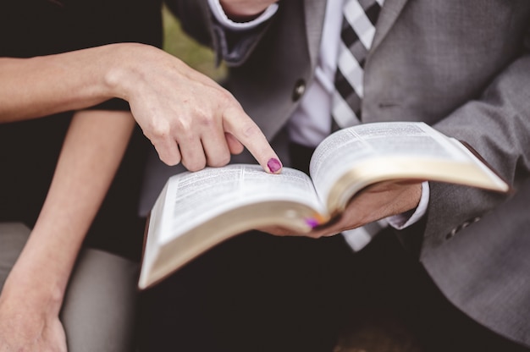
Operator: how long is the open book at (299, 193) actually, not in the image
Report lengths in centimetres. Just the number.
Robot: 26.0
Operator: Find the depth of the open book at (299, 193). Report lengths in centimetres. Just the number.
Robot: 51.3
